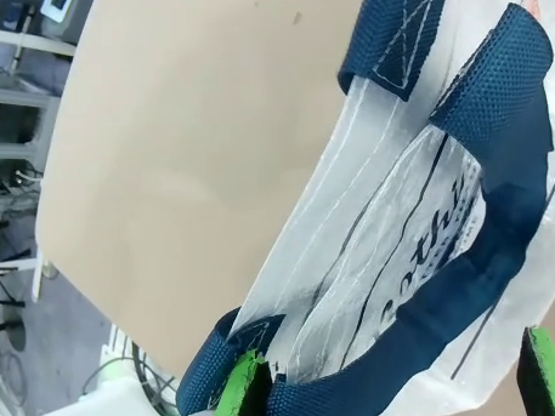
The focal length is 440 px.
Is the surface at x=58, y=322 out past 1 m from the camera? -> Yes.
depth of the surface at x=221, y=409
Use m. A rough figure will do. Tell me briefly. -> In this image, the depth of the surface at x=221, y=409 is roughly 0.11 m.
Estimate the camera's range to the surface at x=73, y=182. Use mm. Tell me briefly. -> From the lens, the surface at x=73, y=182 is about 575 mm away.
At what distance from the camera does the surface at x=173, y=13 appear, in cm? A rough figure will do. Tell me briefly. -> In this image, the depth of the surface at x=173, y=13 is roughly 48 cm.
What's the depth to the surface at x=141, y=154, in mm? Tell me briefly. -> From the lens, the surface at x=141, y=154 is about 502 mm away.
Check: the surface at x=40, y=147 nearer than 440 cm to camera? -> Yes.
